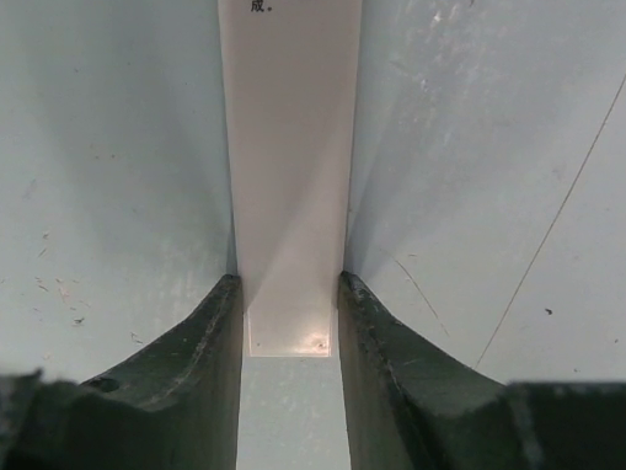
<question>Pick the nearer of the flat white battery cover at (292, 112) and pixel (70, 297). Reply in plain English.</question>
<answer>The flat white battery cover at (292, 112) is closest.</answer>
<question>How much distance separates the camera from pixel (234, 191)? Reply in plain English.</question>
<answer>Maybe 13 centimetres.</answer>
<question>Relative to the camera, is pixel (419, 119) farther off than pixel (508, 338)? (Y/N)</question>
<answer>N</answer>
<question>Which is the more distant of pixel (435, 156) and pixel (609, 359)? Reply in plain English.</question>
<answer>Pixel (609, 359) lies farther out.</answer>
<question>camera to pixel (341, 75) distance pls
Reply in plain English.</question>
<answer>Its depth is about 11 centimetres.</answer>
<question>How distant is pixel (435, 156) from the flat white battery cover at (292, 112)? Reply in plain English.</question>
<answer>Roughly 4 centimetres in a straight line.</answer>
